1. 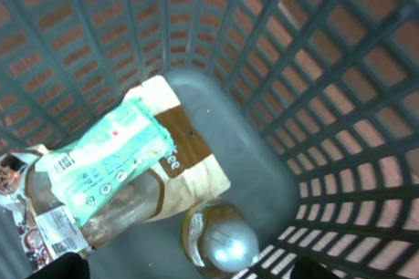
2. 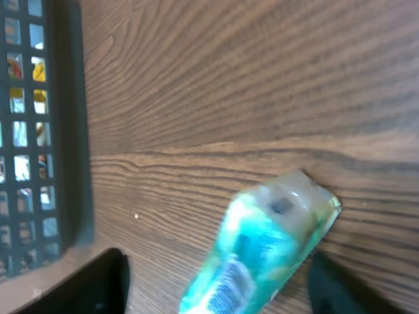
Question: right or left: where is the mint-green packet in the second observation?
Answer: right

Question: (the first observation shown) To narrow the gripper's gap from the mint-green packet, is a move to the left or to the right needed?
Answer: left

